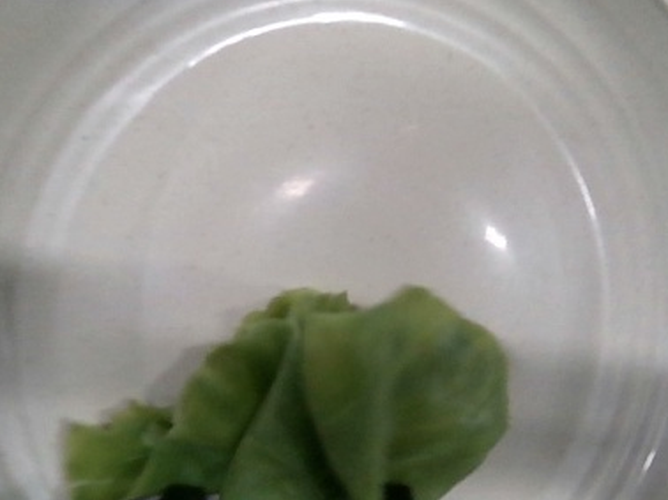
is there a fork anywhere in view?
No, there's no fork in view.

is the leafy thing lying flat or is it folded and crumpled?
It's folded and crumpled.

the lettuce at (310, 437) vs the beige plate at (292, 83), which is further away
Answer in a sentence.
The more distant is the beige plate.

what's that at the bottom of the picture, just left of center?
It's a green leafy vegetable that looks like lettuce.

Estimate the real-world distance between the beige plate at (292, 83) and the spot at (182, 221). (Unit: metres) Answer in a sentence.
My estimate is 0.04 meters.

